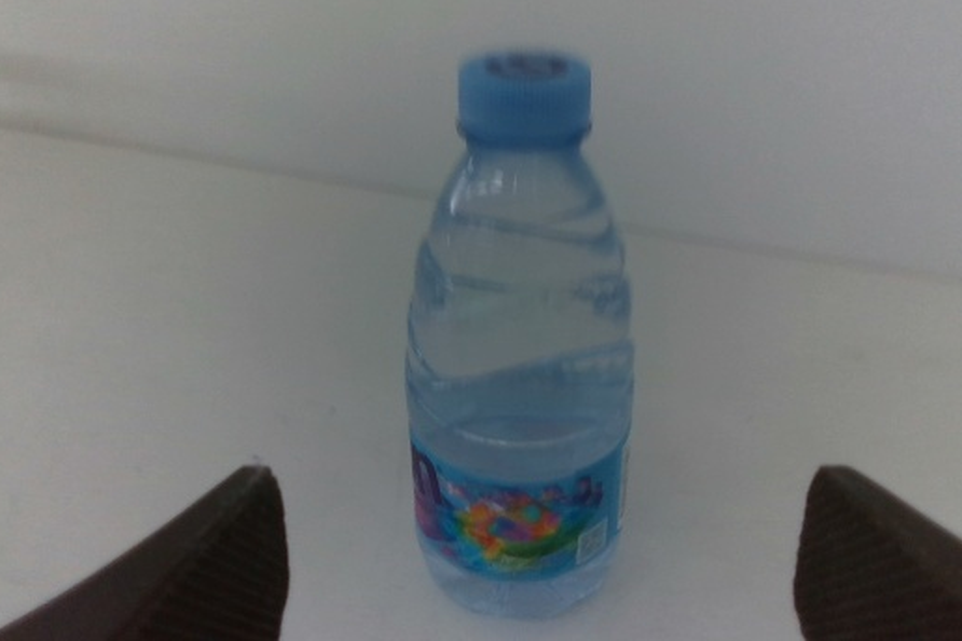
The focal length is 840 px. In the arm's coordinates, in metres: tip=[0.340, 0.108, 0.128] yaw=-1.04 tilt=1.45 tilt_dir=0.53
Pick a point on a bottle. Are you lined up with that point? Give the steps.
Bottle: at (521, 343)
Spot straight below the gripper: below the image
Error right in the image ≈ 0.000 m
Error up in the image ≈ 0.089 m
Image right, in the arm's axes = (cos(yaw), sin(yaw)) = (cos(-1.04), sin(-1.04)) = (0.506, -0.862)
Image up, in the arm's axes = (-sin(yaw), cos(yaw)) = (0.862, 0.506)
Move = error right · image right + error up · image up = 0.000 · (0.506, -0.862) + 0.089 · (0.862, 0.506) = (0.077, 0.045) m
Goal = tip + move = (0.340, 0.108) + (0.077, 0.045) = (0.417, 0.153) m
Length of the move = √(0.077² + 0.045²) = 0.089 m
Lined up (within 0.02 m)? 0.089 ≥ 0.02, so no
